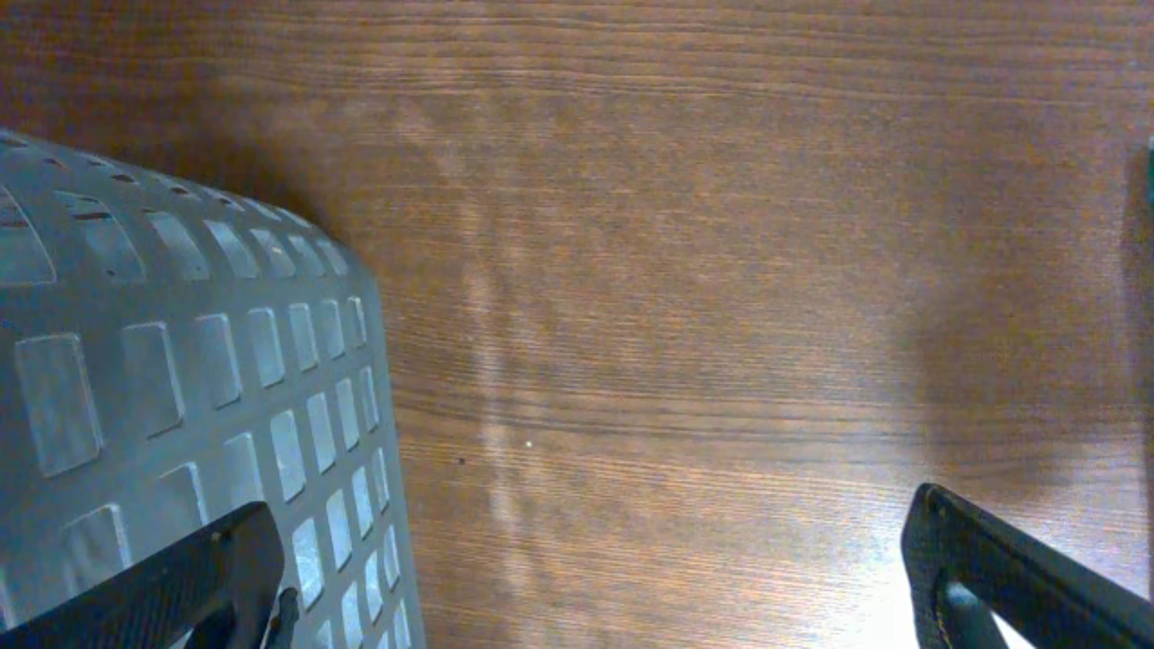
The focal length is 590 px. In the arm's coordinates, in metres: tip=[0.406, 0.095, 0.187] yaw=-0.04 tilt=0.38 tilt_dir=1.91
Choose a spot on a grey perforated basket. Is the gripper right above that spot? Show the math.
Grey perforated basket: at (193, 366)
Spot straight below the gripper: (634, 353)
Offset right in the image ≈ -0.104 m
Offset up in the image ≈ 0.017 m (measured in the arm's xy plane; from this camera angle, the point appears below the landing spot)
Image right, in the arm's axes = (cos(yaw), sin(yaw)) = (cos(-0.04), sin(-0.04)) = (0.999, -0.040)
Image up, in the arm's axes = (-sin(yaw), cos(yaw)) = (0.040, 0.999)
Move = offset right × image right + offset up × image up = -0.104 × (0.999, -0.040) + 0.017 × (0.040, 0.999) = (-0.103, 0.021) m
New position = tip + move = (0.406, 0.095) + (-0.103, 0.021) = (0.303, 0.116) m
Distance to move = √((-0.103)² + 0.021²) = 0.105 m
Lined up (within 0.02 m)? 0.105 ≥ 0.02, so no
